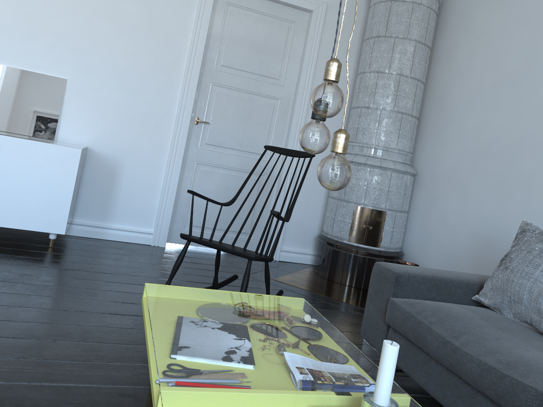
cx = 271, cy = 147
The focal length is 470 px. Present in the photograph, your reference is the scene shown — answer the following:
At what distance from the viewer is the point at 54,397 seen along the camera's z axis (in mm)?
1532

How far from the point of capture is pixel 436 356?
6.12 ft

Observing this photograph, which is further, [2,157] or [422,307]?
[2,157]

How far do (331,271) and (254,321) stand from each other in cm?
599

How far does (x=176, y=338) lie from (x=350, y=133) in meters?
6.46

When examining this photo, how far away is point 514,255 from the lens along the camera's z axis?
7.37 ft

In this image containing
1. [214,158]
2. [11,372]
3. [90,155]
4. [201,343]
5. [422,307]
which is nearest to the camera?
[11,372]

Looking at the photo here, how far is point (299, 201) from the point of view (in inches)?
173

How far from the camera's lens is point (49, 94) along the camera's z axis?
371cm

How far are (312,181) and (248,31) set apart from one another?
1515mm

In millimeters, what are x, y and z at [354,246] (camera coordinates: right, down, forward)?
(689, 821, 3878)

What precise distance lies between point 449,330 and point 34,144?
9.17 feet

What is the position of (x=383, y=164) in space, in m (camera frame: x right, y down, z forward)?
(0.93, 0.14, 3.88)

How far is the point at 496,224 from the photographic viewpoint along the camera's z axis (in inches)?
127

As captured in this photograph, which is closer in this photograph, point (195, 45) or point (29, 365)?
point (29, 365)

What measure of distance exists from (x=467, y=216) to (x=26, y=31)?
368cm

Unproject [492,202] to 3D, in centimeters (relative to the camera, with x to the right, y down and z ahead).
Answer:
(156, 38, 328)

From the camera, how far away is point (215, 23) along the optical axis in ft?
13.7

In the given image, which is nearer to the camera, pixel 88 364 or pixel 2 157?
pixel 88 364

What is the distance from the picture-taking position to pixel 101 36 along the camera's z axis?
383 centimetres

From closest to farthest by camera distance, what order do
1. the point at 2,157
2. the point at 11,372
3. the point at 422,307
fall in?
the point at 11,372 < the point at 422,307 < the point at 2,157

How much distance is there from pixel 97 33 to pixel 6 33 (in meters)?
0.66

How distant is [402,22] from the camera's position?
13.1 ft
